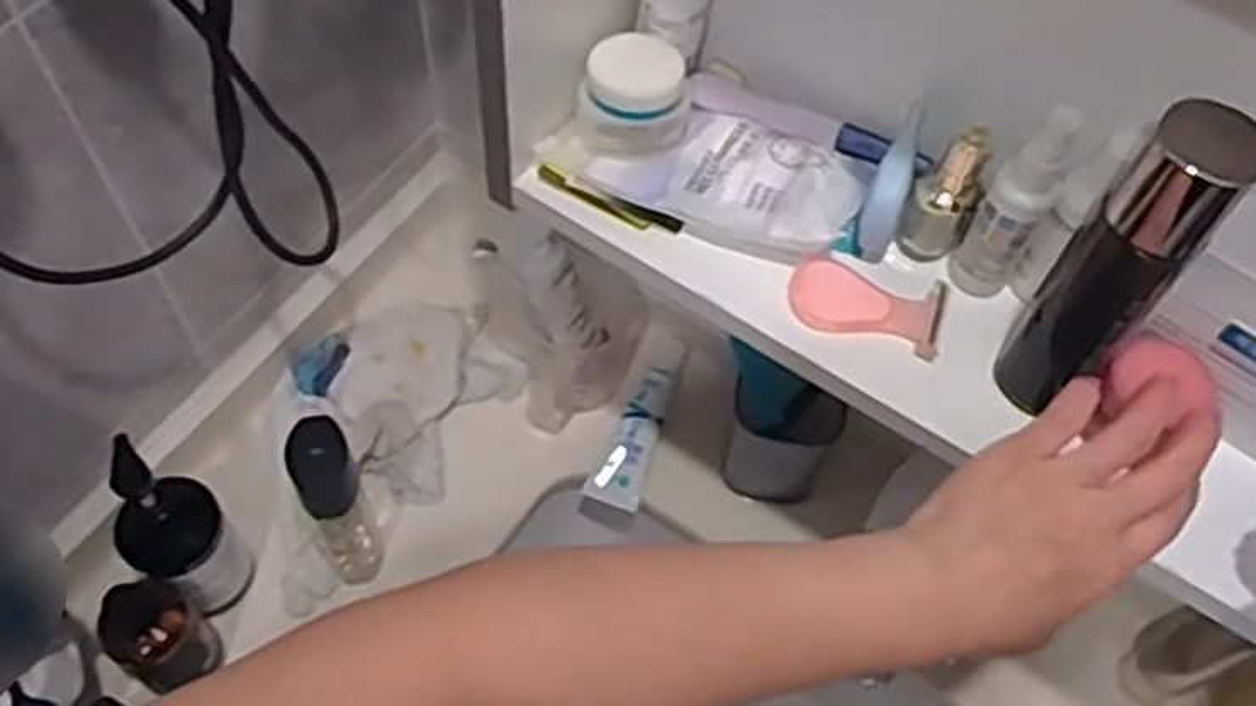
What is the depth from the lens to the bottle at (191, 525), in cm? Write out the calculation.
Opposite edges: (108, 481), (253, 576)
Actual span across the line of sight ≈ 10.8 cm
Span in pixels = √((253 - 108)² + (576 - 481)²) = 173 px
Focal length ≈ 1120 px
Distance from the camera = focal length · actual span / span in pixels = 1120 · 10.8 / 173 = 69.9 cm
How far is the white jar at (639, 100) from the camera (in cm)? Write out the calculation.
Opposite edges: (632, 31), (633, 155)
Actual span across the line of sight ≈ 6.4 cm
Span in pixels = √((633 - 632)² + (155 - 31)²) = 124 px
Distance from the camera = focal length · actual span / span in pixels = 1120 · 6.4 / 124 = 57.8 cm
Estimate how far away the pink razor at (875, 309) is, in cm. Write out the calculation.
Opposite edges: (787, 288), (942, 321)
Actual span across the line of sight ≈ 7.8 cm
Span in pixels = √((942 - 787)² + (321 - 288)²) = 158 px
Distance from the camera = focal length · actual span / span in pixels = 1120 · 7.8 / 158 = 55.3 cm
